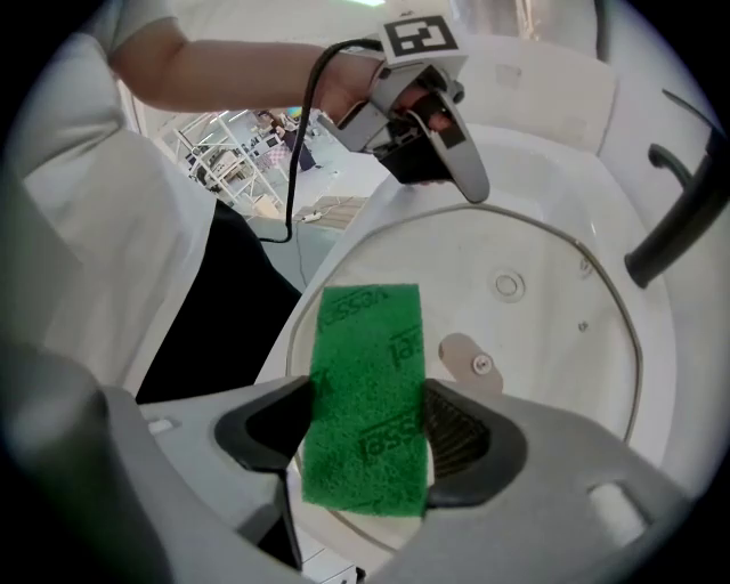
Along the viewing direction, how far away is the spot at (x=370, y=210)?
About 7.8 in.

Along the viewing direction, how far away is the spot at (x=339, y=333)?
About 3.9 in.

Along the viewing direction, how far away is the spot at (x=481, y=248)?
About 10.7 in.

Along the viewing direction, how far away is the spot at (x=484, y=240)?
About 10.8 in.

